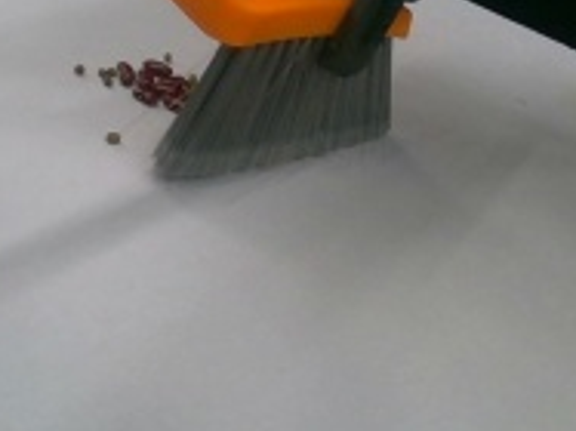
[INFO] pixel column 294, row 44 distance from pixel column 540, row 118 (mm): 234
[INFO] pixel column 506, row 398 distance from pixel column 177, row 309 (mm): 117
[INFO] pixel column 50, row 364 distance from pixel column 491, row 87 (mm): 361
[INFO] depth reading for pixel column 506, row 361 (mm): 256
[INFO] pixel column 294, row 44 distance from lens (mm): 272
